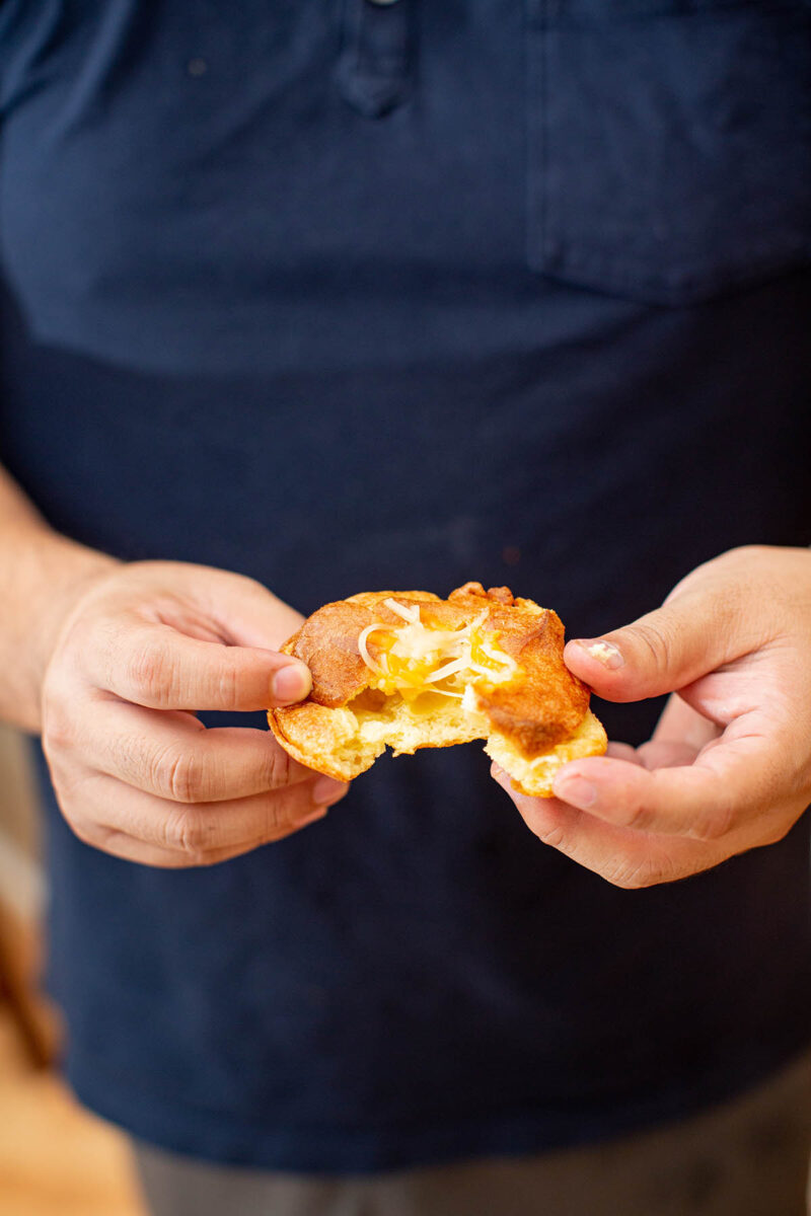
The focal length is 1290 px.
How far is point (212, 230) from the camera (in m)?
0.438
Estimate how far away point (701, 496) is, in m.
0.464
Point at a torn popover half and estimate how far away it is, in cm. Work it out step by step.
Location: (438, 685)
Endpoints: (282, 651), (586, 692)
Size in pixels = √((586 − 282)² + (692 − 651)²) = 307 px
Actual size ≈ 8.6 cm
Depth = focal length × actual size ÷ size in pixels = 1290 × 8.6 ÷ 307 = 36.1 cm
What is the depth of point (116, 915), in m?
0.509
